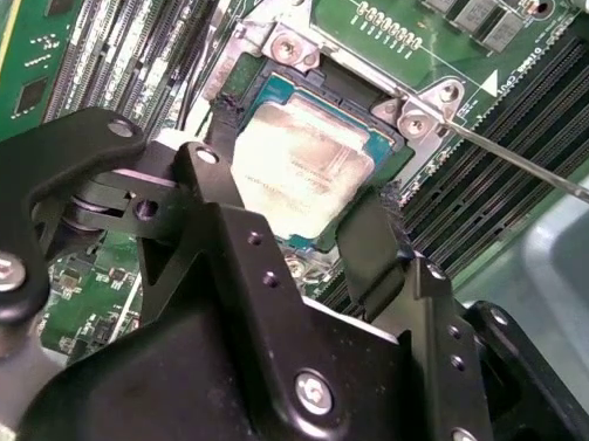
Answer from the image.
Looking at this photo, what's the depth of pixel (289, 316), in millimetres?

73mm

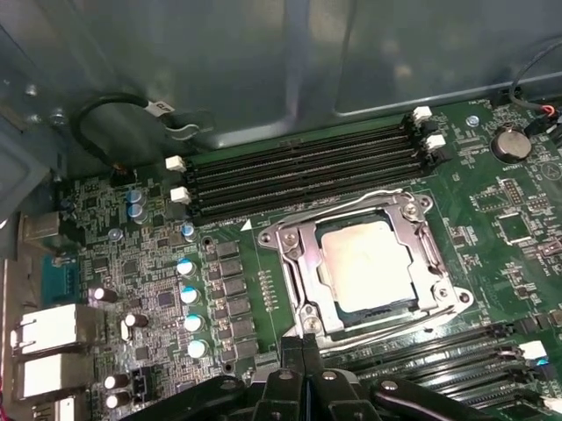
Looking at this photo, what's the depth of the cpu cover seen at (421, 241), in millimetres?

188mm

